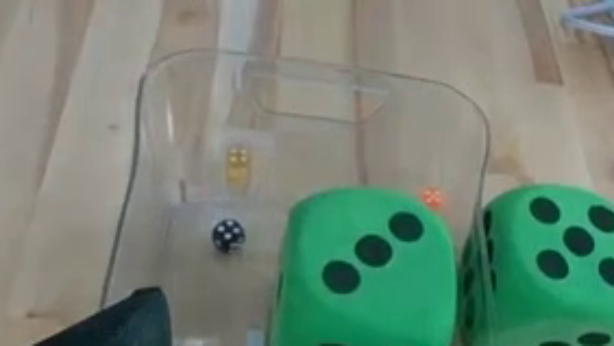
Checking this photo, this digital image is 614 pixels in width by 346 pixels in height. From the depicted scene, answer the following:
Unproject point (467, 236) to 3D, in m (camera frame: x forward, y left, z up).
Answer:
(0.406, -0.094, -0.037)

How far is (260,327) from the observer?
381 millimetres

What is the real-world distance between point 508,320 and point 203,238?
0.18 m

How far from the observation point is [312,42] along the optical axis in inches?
20.76

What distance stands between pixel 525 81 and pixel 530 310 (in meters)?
0.25

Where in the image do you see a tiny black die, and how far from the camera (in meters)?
(223,238), 0.399 meters

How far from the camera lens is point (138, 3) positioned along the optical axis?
526 millimetres

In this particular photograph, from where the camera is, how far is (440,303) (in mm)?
309

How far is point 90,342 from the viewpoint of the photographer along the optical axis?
8.8 cm

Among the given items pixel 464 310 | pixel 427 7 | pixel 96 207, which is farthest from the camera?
pixel 427 7

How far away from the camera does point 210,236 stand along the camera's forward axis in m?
0.41

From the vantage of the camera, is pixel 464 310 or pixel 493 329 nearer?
pixel 493 329

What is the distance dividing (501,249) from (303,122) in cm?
17.7

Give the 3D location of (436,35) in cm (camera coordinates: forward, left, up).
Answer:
(55.3, -10.2, 10.7)

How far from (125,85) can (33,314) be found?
166mm

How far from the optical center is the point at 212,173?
0.44 metres

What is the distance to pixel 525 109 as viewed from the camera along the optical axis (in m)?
0.51

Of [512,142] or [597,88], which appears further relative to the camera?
[597,88]
